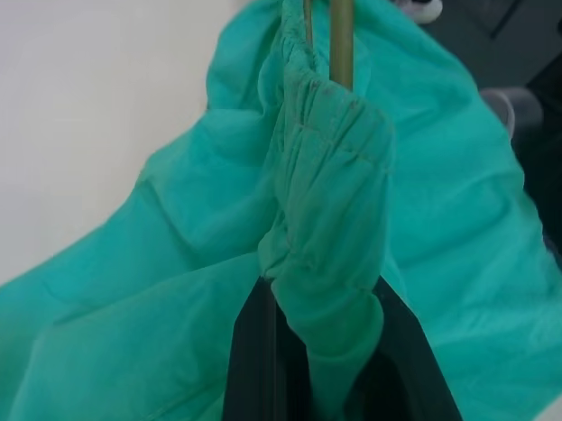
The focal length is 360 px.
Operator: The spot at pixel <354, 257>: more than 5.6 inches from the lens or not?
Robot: No
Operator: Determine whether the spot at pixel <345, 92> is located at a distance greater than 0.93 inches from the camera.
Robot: Yes
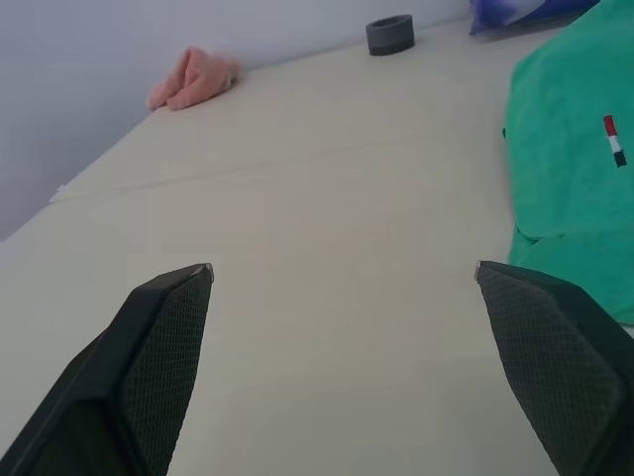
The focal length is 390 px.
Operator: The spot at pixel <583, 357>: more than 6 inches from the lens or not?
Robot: No
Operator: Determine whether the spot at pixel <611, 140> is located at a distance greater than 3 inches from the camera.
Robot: Yes
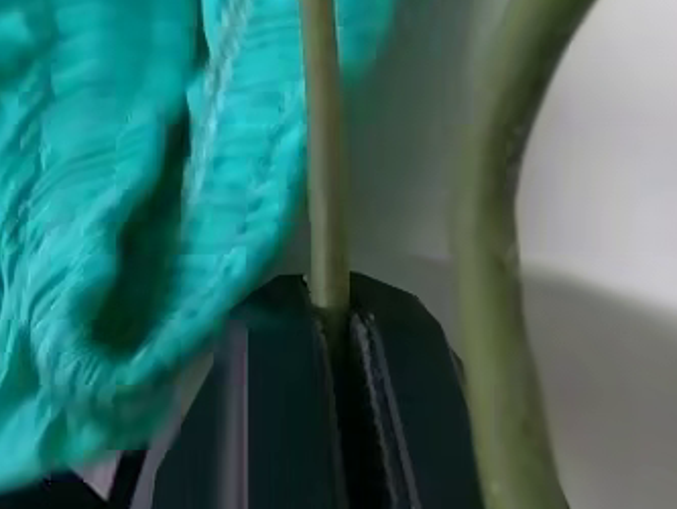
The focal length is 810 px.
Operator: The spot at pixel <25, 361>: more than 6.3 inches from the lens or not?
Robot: No
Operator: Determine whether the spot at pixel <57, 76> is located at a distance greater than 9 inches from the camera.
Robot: No
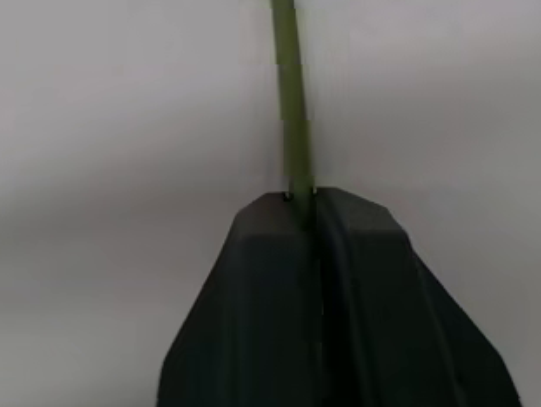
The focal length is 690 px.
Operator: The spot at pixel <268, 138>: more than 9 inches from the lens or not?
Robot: No
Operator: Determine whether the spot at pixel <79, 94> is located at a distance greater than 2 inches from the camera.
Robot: Yes
